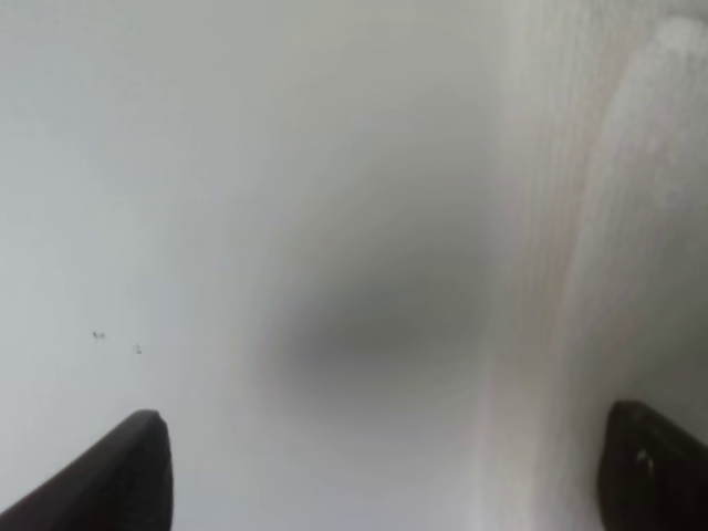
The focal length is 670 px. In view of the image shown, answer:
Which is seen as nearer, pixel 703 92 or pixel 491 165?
pixel 703 92

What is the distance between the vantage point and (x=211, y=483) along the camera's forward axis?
6.26 inches

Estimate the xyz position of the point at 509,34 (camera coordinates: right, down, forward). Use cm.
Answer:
(3.1, -4.5, 13.5)

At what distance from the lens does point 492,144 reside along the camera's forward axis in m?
0.14

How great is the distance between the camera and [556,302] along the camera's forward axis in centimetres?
13.8

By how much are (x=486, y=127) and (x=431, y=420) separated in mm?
66

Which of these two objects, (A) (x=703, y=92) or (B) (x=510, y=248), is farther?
(B) (x=510, y=248)

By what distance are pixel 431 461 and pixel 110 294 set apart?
0.08 meters

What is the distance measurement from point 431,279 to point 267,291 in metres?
0.04

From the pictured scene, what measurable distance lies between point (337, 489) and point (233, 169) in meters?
0.08

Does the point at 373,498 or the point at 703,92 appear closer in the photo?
the point at 703,92

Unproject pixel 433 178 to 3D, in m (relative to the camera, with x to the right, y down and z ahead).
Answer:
(0.017, -0.018, 0.143)

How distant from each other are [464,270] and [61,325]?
0.298ft

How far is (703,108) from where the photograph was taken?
0.12m

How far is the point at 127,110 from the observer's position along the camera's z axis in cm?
14.3

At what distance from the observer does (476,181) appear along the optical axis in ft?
0.47

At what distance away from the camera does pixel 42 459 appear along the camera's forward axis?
6.24 inches

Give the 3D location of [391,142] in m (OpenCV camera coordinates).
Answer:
(0.008, -0.025, 0.142)

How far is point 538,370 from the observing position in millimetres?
142

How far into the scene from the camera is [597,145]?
0.428ft

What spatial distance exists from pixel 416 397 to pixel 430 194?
46 mm
